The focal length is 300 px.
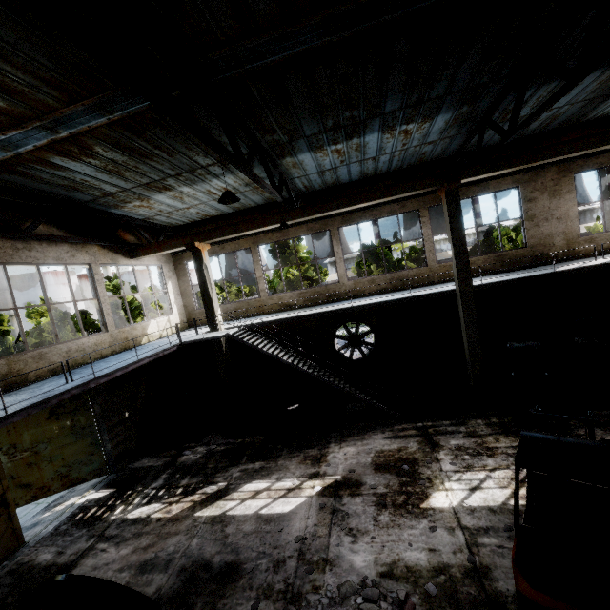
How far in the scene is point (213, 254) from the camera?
15.8 metres

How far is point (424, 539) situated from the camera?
607cm

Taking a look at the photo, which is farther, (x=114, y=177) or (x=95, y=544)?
(x=114, y=177)

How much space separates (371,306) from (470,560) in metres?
8.21

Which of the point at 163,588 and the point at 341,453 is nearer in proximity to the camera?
the point at 163,588

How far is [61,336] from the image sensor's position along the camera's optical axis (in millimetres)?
32969

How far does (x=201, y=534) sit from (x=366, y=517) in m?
3.97

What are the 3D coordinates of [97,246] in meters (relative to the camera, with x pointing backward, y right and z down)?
(-11.79, -8.01, -2.27)

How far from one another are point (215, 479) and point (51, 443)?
5897 mm

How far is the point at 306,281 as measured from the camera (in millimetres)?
32688

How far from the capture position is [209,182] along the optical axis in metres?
11.1

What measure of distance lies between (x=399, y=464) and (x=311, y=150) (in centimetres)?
993

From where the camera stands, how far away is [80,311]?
40.1 meters

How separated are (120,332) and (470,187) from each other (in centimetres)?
1583

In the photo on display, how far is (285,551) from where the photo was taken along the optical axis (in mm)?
6426

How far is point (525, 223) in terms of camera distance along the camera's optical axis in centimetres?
1304

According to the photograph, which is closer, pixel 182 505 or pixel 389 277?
pixel 182 505

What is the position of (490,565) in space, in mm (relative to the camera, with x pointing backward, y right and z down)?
(-5340, 3246, 4564)

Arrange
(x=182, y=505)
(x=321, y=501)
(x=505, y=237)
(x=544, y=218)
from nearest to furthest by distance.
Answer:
(x=321, y=501) < (x=182, y=505) < (x=544, y=218) < (x=505, y=237)

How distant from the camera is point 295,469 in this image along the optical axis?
360 inches

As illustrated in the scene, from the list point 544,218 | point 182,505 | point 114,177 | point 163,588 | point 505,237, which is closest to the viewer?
point 163,588

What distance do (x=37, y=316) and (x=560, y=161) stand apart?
4376 cm

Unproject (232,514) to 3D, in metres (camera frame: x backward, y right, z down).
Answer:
(-7.81, -1.87, 5.36)
